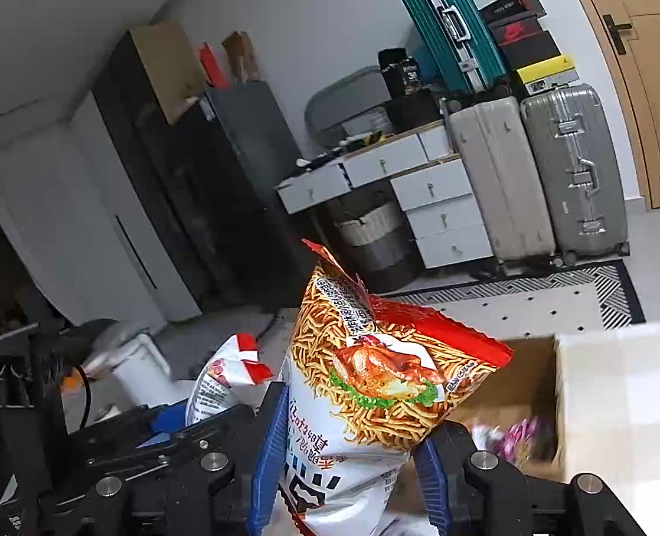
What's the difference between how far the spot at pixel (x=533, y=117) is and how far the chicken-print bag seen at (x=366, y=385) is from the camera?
~46.8 inches
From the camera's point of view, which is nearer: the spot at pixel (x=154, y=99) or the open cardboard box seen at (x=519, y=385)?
The open cardboard box seen at (x=519, y=385)
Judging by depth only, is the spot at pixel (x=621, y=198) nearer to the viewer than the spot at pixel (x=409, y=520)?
No
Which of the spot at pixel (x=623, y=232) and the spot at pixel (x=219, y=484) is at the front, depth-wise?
The spot at pixel (x=219, y=484)
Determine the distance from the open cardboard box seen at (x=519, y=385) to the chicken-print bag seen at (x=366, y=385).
~15.0 inches
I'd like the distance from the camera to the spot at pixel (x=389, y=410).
~3.3 inches
